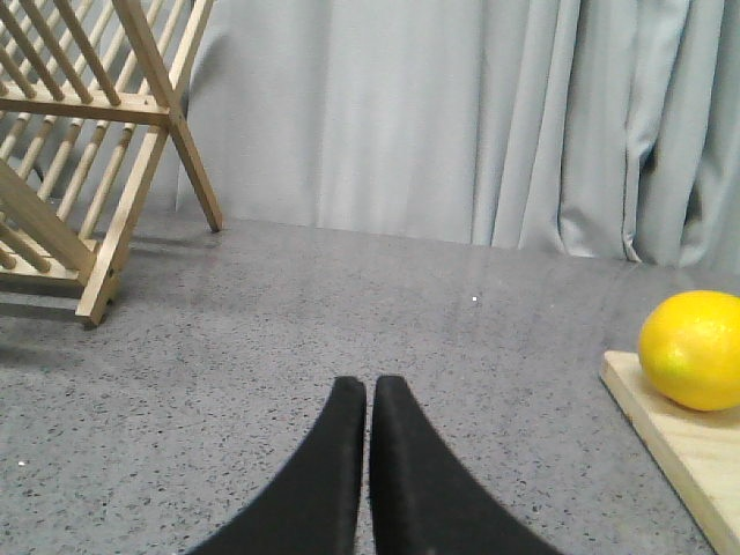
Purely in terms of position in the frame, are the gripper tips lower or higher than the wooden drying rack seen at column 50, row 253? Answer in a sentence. In the frame, the gripper tips appear lower than the wooden drying rack seen at column 50, row 253.
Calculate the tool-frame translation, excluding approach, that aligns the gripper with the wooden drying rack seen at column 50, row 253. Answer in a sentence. It's 19.5 cm left and 5.3 cm down in the gripper's frame.
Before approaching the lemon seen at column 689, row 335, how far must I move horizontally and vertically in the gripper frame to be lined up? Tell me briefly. It's 17.2 cm right and 7.6 cm down.
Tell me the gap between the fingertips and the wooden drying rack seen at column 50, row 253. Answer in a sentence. The distance separating the wooden drying rack seen at column 50, row 253 from the fingertips is 31.5 cm.
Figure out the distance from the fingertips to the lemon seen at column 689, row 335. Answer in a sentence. The separation between the fingertips and the lemon seen at column 689, row 335 measures 25.4 cm.
